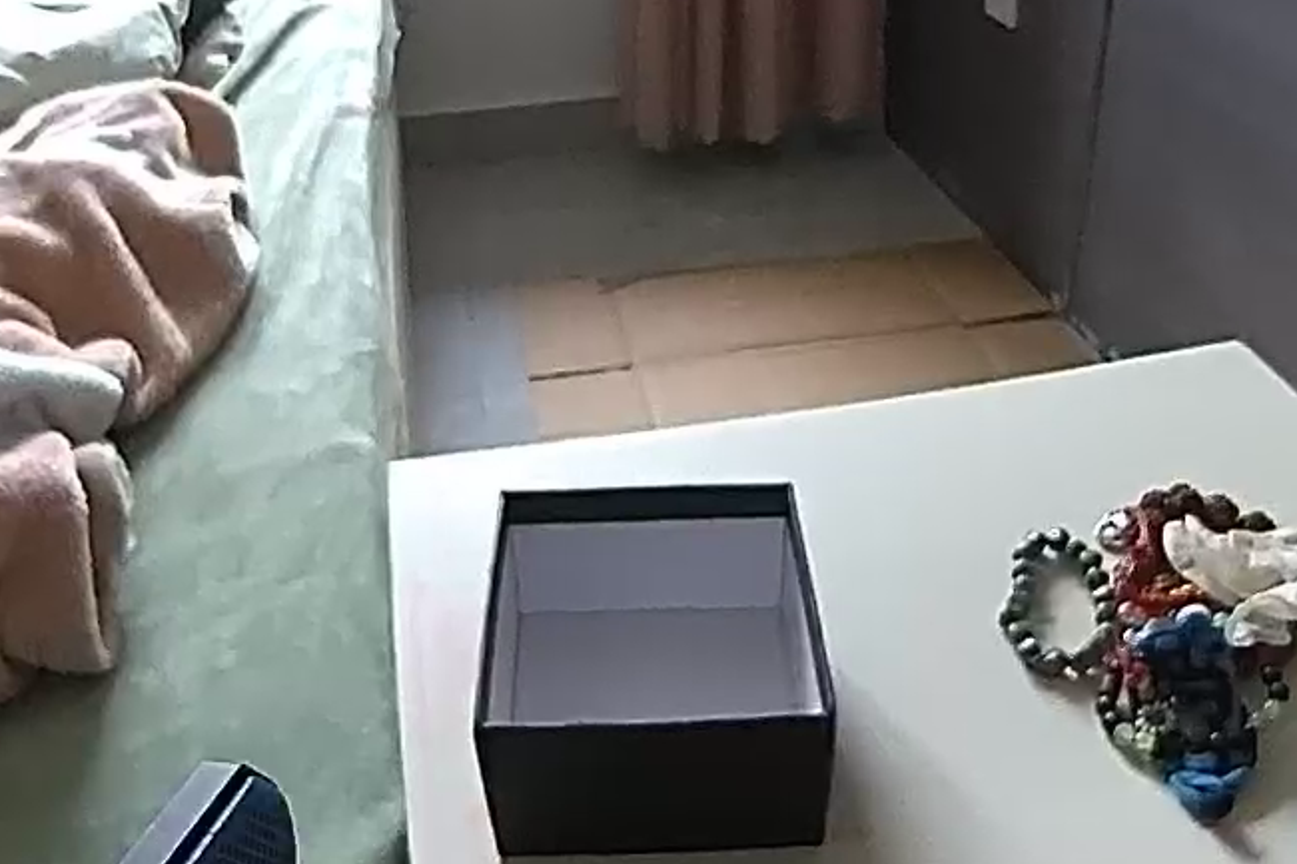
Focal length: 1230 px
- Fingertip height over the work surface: 0.207 metres
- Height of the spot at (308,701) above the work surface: 0.000 metres
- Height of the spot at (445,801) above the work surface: 0.000 metres
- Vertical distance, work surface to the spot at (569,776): 0.039 metres
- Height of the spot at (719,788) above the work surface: 0.030 metres
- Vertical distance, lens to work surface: 0.306 metres
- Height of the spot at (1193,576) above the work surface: 0.027 metres
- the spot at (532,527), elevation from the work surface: 0.045 metres
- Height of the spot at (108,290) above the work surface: 0.058 metres
